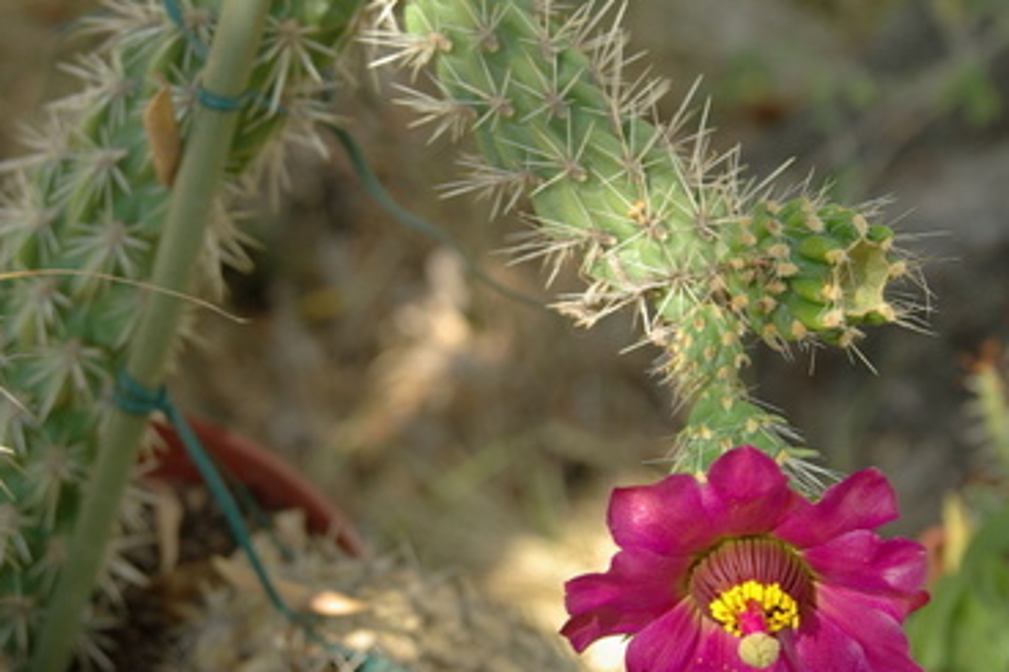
the flower center at (755,593) depth: 0.454 metres
distance from camera to the cactus at (612,163): 0.478 metres
camera depth of the pink cactus flower at (752,610): 0.455 metres
the pink cactus flower at (752,610)–the flower center at (755,593) distance: 0.003 metres
